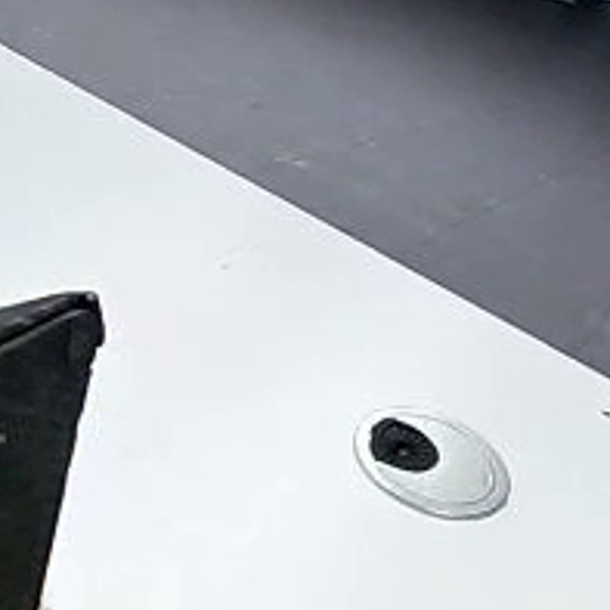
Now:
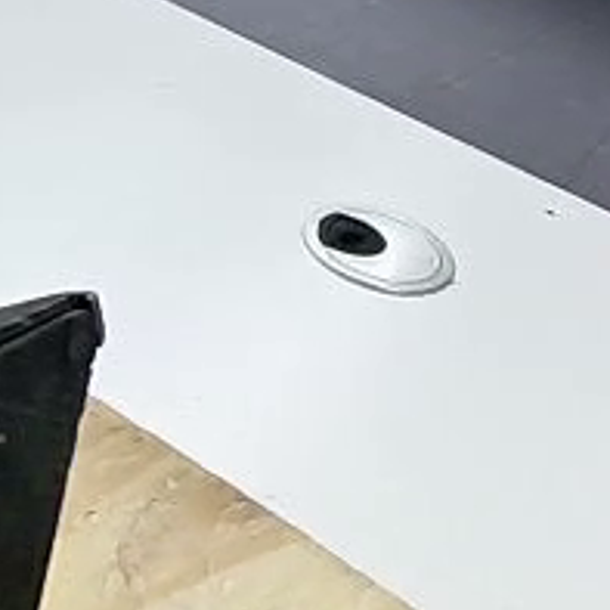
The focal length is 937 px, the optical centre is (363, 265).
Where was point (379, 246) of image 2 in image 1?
[431, 458]
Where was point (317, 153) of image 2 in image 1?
[370, 345]
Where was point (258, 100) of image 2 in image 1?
[313, 285]
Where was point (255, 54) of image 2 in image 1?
[311, 231]
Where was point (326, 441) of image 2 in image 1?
out of view
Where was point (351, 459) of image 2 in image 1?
out of view
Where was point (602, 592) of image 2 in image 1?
out of view
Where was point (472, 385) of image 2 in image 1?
out of view
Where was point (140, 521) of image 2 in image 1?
out of view
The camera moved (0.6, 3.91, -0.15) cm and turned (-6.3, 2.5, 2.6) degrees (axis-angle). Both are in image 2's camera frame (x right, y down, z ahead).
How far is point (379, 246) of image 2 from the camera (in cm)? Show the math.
Match in image 1: (431, 458)
Lens distortion: small
Corrected for the turn = (431, 458) rotated by (6.3, -2.5, -2.6) degrees = (395, 350)
Shift in y = 350 - 246 = 104 px
Pixels from centre = 350 - 265 = 85 px
Depth = (focal length * move down - pixels from centre * move ahead) / shift = (937 * 3.91 - 85 * (-0.15)) / 104 = (3663.67 - (-12.75)) / 104 = 3676.42 / 104 = 35.4 cm
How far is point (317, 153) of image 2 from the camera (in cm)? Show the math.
Match in image 1: (370, 345)
Lens distortion: small
Corrected for the turn = (370, 345) rotated by (6.3, -2.5, -2.6) degrees = (330, 242)
Shift in y = 242 - 153 = 89 px
Pixels from centre = 242 - 265 = -23 px
Depth = (focal length * move down - pixels from centre * move ahead) / shift = (937 * 3.91 - (-23) * (-0.15)) / 89 = (3663.67 - 3.45) / 89 = 3660.22 / 89 = 41.1 cm
